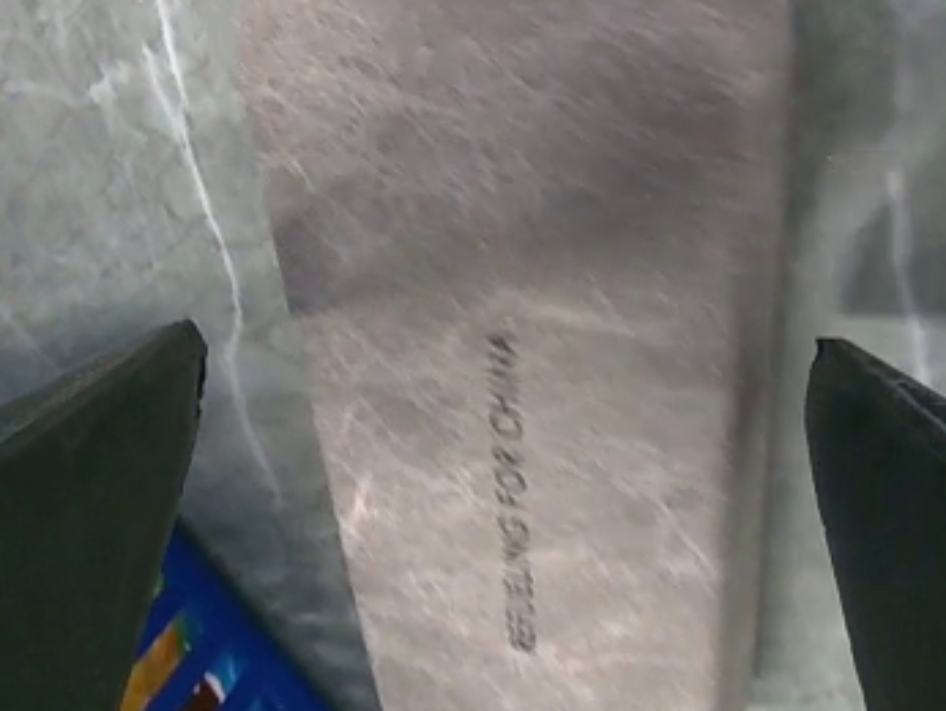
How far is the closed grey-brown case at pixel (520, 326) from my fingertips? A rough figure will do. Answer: 13 millimeters
